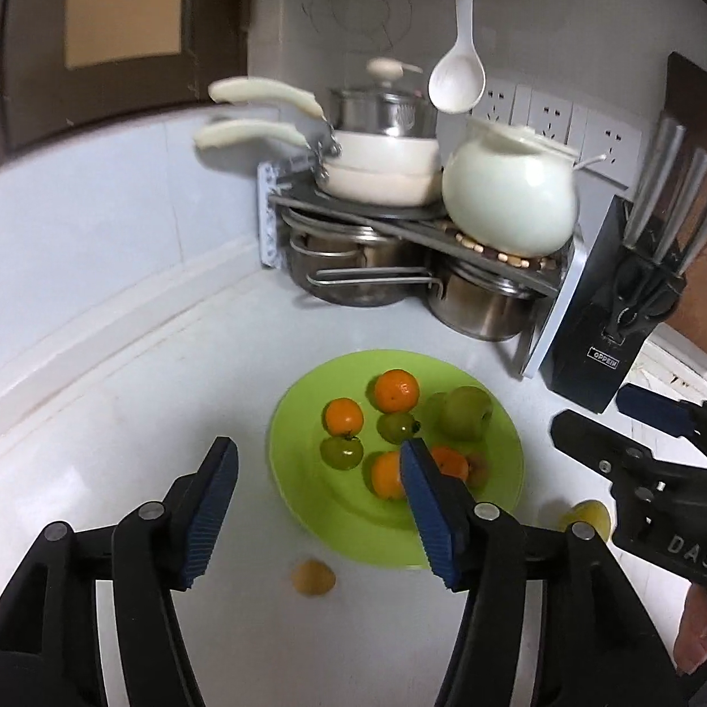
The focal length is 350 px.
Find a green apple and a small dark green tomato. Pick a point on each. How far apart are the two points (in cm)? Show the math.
Green apple: pixel (465, 414), depth ≈ 26.9 cm
Small dark green tomato: pixel (339, 452), depth ≈ 26.3 cm
Gap across the image ≈ 10.9 cm
Depth gap = 26.9 − 26.3 = 0.6 cm
Straight-line distance = √(gap across the image² + depth gap²) = √(10.9² + 0.6²) = 10.9 cm
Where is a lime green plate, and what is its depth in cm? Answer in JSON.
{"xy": [368, 529], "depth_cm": 22.7}
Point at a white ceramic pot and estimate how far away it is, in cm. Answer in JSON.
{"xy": [509, 192], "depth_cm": 25.6}
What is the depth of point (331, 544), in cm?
21.1
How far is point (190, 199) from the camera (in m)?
0.38
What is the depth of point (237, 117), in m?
0.36
